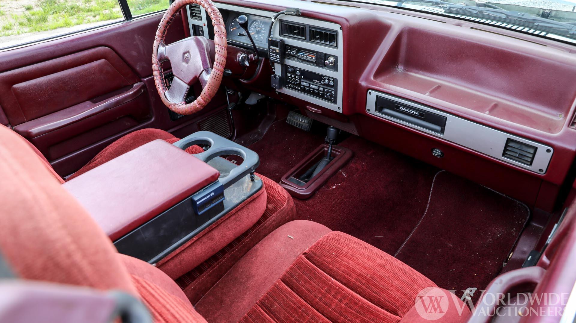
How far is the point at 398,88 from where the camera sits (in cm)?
173

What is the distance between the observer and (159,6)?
92.2 inches

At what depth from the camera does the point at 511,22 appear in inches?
62.7

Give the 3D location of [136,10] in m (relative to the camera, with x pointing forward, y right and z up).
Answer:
(2.20, -0.86, 0.86)

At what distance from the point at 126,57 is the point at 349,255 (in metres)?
1.70

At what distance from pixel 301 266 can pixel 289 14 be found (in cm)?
118

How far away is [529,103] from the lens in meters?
1.50

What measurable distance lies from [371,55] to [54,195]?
5.40 feet

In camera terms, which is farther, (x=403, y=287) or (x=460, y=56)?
(x=460, y=56)

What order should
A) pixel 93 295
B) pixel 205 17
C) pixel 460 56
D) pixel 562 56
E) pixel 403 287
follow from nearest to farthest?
pixel 93 295, pixel 403 287, pixel 562 56, pixel 460 56, pixel 205 17

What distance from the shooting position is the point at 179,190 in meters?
1.11

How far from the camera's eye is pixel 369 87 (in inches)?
71.2

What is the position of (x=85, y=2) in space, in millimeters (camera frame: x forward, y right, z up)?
(2090, -1090, 859)

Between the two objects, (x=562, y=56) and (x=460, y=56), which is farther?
(x=460, y=56)

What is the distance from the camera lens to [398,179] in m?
2.23

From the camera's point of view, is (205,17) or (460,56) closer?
(460,56)

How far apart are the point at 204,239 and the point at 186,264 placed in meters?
0.09

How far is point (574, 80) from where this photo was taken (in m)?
1.36

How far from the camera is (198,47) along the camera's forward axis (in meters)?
1.86

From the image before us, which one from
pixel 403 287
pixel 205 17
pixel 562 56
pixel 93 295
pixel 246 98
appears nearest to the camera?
pixel 93 295

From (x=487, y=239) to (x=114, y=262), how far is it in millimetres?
1852

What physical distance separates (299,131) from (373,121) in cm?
80

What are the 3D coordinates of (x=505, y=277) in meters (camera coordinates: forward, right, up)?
(0.80, 0.45, -0.24)
